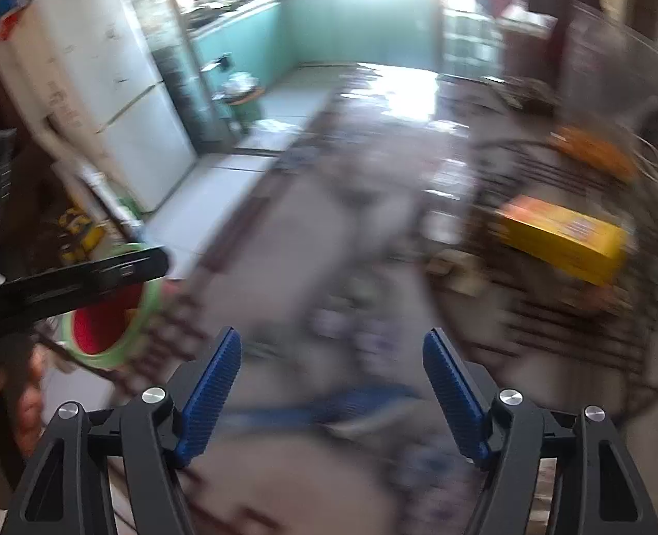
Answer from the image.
(1) Say the depth of the fridge located at (108, 91).
Solution: I'd say 1087 millimetres.
(2) distance from camera to the yellow box located at (563, 241)?
Solution: Approximately 237 millimetres.
(3) Checking: how far is point (292, 97) from my camera right now?
Solution: 2173 millimetres or so.
(4) Where along the depth axis is point (505, 232), counting from the camera?
Solution: I'd estimate 307 millimetres.
(5) Point (97, 166) is it farther from camera than point (408, 278)?
Solution: yes
(6) Report the depth value at point (436, 218).
Solution: Roughly 324 millimetres.
